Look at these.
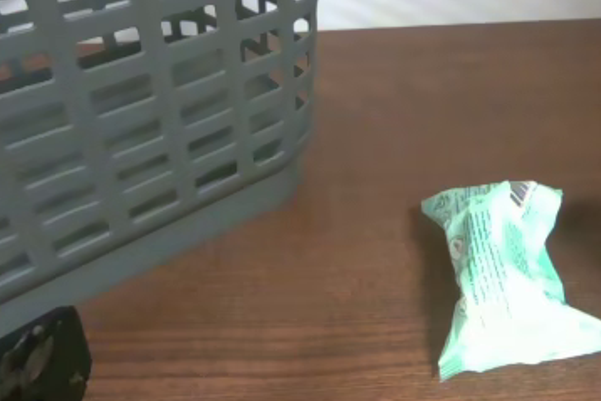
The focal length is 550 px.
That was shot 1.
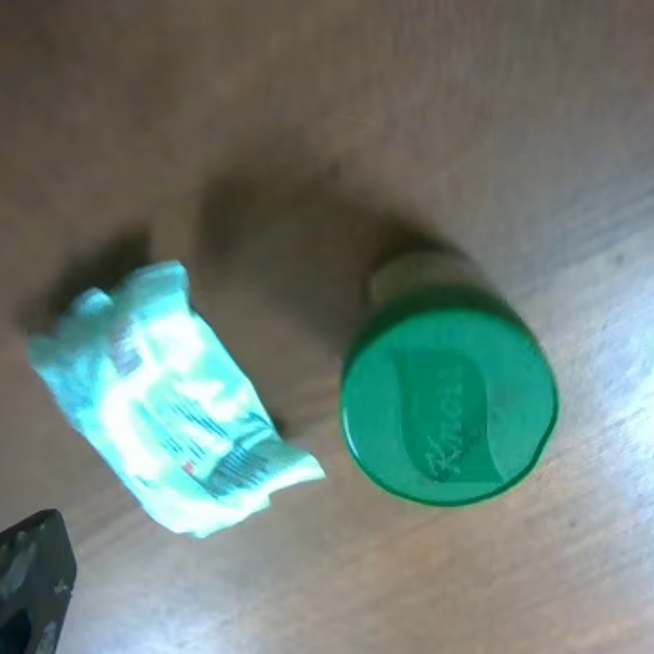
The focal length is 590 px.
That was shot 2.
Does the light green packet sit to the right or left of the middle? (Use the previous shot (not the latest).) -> right
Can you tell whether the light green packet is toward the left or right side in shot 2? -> left
